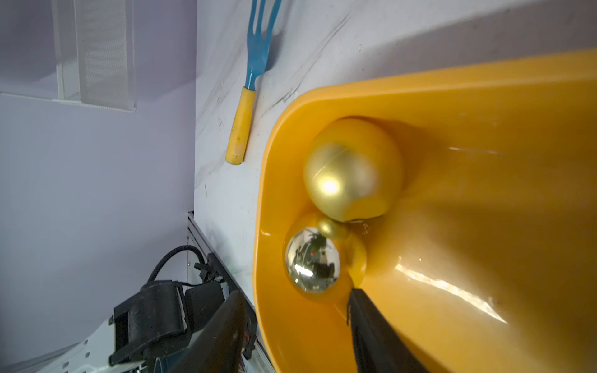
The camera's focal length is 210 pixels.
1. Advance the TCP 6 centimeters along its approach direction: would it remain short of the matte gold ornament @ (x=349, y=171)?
No.
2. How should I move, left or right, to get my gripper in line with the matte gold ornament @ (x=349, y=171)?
The matte gold ornament @ (x=349, y=171)? right.
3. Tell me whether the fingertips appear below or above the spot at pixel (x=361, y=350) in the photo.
In the photo, the fingertips are above the spot at pixel (x=361, y=350).
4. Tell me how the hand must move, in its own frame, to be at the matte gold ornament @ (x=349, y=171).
You'd move 2.8 centimeters to the right, 4.3 centimeters up and 4.0 centimeters forward.
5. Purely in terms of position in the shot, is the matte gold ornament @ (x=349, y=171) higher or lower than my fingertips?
The matte gold ornament @ (x=349, y=171) is higher in the shot.
